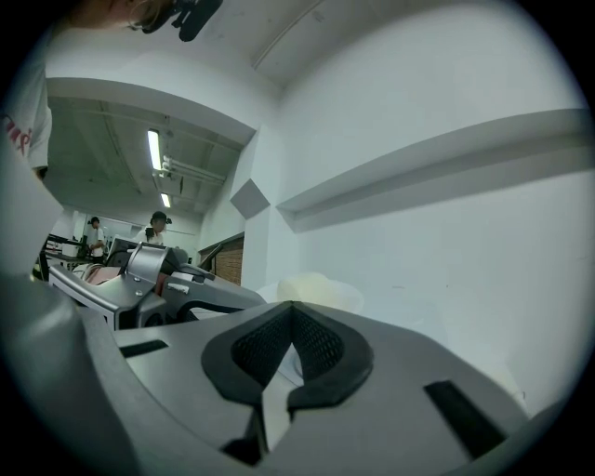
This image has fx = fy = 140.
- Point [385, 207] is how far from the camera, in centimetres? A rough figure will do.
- Depth: 53 cm.
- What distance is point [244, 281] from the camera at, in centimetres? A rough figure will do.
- Somewhere near 101 cm.
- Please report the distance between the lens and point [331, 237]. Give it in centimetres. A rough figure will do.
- The camera is 72 cm from point [331, 237].
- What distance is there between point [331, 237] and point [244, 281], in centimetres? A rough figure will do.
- Roughly 74 cm.
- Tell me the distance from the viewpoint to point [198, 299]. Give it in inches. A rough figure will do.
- 4 in or so.
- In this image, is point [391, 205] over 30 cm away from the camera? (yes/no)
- yes
